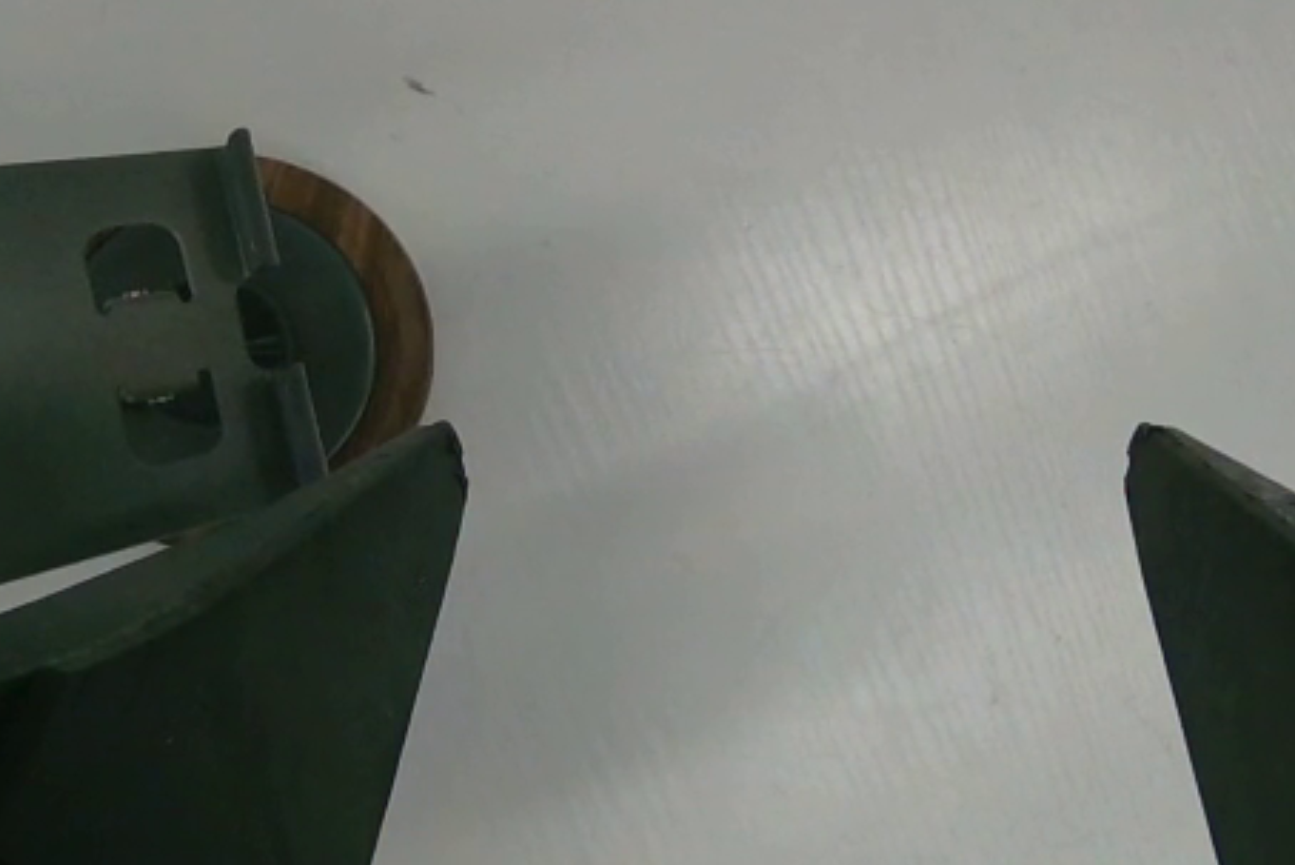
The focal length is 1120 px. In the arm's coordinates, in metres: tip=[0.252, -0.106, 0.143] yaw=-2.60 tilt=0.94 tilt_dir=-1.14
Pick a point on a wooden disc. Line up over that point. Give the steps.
Wooden disc: at (386, 318)
Spot straight below the gripper: (719, 418)
Gap right in the image ~ -0.080 m
Gap up in the image ~ 0.025 m
Image right, in the arm's axes = (cos(yaw), sin(yaw)) = (cos(-2.60), sin(-2.60)) = (-0.857, -0.516)
Image up, in the arm's axes = (-sin(yaw), cos(yaw)) = (0.516, -0.857)
Move = gap right * image right + gap up * image up = -0.080 * (-0.857, -0.516) + 0.025 * (0.516, -0.857) = (0.081, 0.020) m
Goal = tip + move = (0.252, -0.106) + (0.081, 0.020) = (0.333, -0.086) m
Distance to move = sqrt(0.081**2 + 0.020**2) = 0.083 m
Lined up before moving (within 0.02 m)? 0.083 >= 0.02, so no
